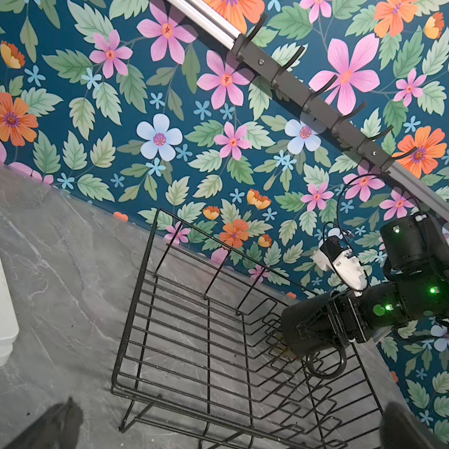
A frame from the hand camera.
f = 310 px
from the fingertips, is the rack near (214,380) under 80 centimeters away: Yes
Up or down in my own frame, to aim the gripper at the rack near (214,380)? Down
